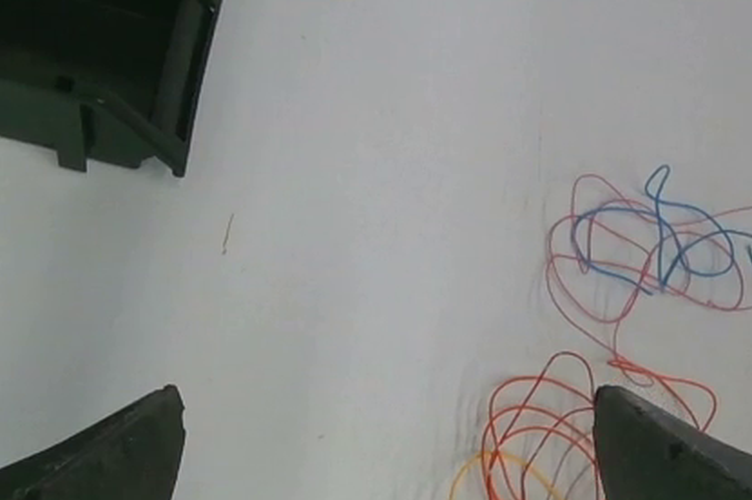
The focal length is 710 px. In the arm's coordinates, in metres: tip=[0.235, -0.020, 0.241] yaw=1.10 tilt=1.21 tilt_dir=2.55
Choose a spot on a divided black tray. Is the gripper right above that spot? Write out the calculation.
Divided black tray: at (22, 6)
Where the gripper would land: (245, 479)
Gap right in the picture ~ -0.139 m
Gap up in the picture ~ 0.248 m
Picture right, in the arm's axes = (cos(yaw), sin(yaw)) = (cos(1.10), sin(1.10)) = (0.454, 0.891)
Picture up, in the arm's axes = (-sin(yaw), cos(yaw)) = (-0.891, 0.454)
Move = gap right * picture right + gap up * picture up = -0.139 * (0.454, 0.891) + 0.248 * (-0.891, 0.454) = (-0.284, -0.011) m
Goal = tip + move = (0.235, -0.020) + (-0.284, -0.011) = (-0.049, -0.031) m
Distance to move = sqrt((-0.284)**2 + (-0.011)**2) = 0.284 m
Lined up (within 0.02 m)? 0.284 >= 0.02, so no
